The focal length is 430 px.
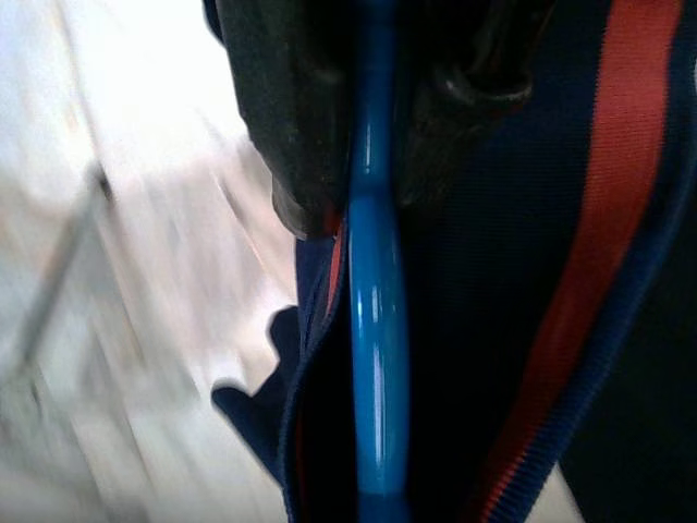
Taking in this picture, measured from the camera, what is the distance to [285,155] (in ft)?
0.212

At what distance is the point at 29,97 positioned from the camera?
0.716 m

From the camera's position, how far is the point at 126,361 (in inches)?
34.79

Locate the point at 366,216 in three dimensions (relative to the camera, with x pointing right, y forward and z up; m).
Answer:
(0.002, 0.067, 0.008)

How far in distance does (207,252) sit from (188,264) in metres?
0.047

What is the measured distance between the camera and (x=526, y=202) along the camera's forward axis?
9.5 centimetres

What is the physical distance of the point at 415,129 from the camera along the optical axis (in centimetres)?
6.1

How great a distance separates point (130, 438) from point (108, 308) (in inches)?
11.94

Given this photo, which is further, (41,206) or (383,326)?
(41,206)

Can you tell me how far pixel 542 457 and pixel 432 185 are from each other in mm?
52

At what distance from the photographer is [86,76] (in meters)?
0.693

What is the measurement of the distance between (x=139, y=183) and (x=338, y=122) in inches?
31.11

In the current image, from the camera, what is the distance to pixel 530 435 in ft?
0.266

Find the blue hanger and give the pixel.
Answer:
(376, 361)

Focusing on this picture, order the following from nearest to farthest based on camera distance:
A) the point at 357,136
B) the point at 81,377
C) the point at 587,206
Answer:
1. the point at 357,136
2. the point at 587,206
3. the point at 81,377

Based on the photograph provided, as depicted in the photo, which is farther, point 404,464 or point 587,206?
point 587,206

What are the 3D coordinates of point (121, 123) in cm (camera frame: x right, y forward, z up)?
(-38.1, 71.3, 24.1)

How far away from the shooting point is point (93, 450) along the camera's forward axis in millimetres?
958
